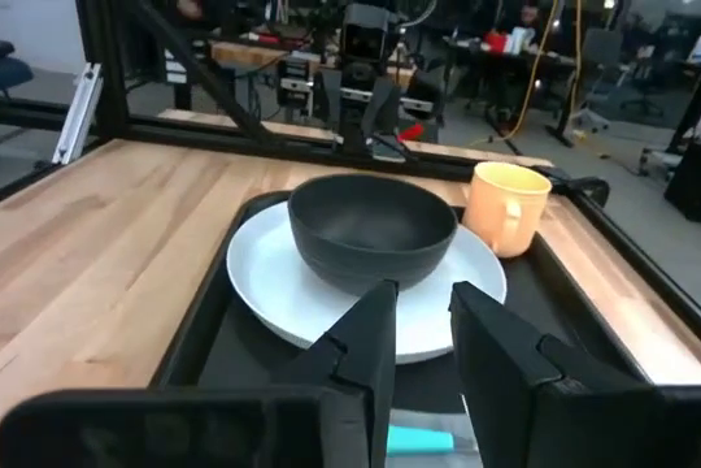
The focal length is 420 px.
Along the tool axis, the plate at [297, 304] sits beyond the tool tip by 21.9cm.
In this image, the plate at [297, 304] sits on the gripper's left.
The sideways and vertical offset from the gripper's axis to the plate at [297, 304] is 9.2cm left and 12.6cm down.
